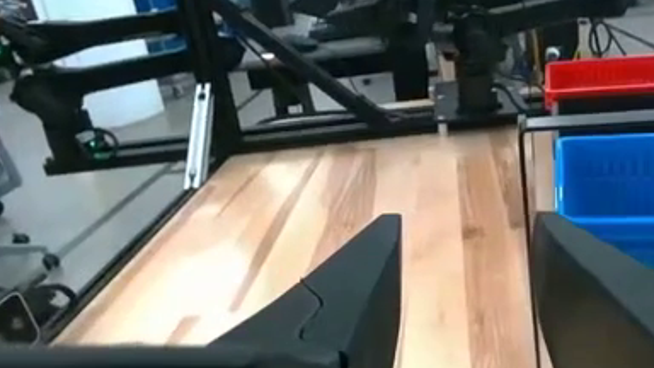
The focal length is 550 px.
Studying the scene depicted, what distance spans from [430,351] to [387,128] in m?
0.476

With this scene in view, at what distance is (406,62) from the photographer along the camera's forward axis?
46.76 inches

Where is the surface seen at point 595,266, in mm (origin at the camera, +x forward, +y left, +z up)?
(75, -38, -12)

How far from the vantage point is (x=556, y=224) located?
0.309ft

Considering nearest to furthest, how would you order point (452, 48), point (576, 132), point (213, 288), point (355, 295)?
point (355, 295) → point (576, 132) → point (213, 288) → point (452, 48)

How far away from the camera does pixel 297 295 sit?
73 mm

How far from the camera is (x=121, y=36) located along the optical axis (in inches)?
32.24

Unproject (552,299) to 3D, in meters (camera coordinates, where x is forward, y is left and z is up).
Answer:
(0.088, -0.037, -0.019)

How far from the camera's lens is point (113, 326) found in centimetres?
46.7

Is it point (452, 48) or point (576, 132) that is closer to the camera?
point (576, 132)

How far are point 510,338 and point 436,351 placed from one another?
0.047m

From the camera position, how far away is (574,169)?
34.0cm

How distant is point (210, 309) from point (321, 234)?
127mm

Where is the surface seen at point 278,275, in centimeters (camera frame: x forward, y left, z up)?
(48.2, 3.8, -7.6)

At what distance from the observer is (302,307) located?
0.069 meters

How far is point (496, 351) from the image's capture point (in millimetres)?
337

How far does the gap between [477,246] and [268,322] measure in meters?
0.408

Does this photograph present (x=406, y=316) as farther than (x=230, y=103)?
No

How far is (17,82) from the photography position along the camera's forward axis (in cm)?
83.8

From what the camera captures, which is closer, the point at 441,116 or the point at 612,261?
the point at 612,261

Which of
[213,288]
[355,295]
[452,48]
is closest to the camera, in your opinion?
[355,295]

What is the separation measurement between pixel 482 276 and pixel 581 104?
16.7 cm

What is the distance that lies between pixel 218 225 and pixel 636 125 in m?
0.427
